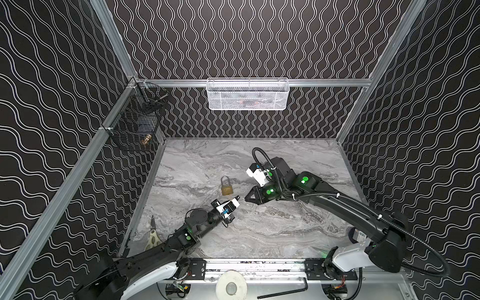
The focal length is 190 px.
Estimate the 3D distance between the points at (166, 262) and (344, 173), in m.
0.982
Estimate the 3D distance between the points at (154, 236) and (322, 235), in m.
0.758
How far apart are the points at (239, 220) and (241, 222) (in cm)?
1.0
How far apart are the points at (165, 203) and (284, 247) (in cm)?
61.1
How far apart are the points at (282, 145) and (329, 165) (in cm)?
30.2
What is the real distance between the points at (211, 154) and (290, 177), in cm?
67.1
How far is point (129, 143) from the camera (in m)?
0.918
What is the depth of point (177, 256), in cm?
57.6
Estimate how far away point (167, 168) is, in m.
1.078
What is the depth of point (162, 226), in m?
0.873
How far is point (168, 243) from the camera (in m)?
0.580
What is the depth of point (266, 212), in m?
0.919
